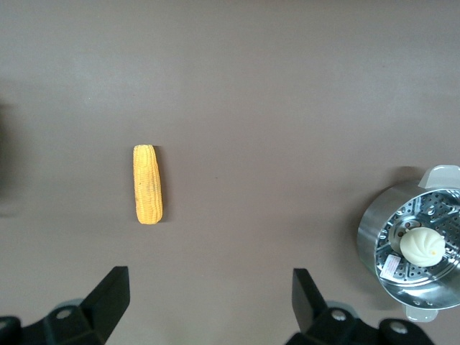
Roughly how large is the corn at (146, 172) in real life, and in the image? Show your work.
Real size ≈ 15.4 cm
Endpoints: (144, 144), (150, 224)
Size in the image = √((150 − 144)² + (224 − 144)²) = 80 px
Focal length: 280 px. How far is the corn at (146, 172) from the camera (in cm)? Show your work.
Distance from the camera = focal length × real size ÷ size in the image = 280 × 15.4 ÷ 80 = 53.9 cm
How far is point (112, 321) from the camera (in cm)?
12.8
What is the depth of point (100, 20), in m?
0.512
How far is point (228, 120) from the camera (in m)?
0.542
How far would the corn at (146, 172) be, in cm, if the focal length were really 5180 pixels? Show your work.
Distance from the camera = focal length × real size ÷ size in the image = 5180 × 15.4 ÷ 80 = 997.1 cm
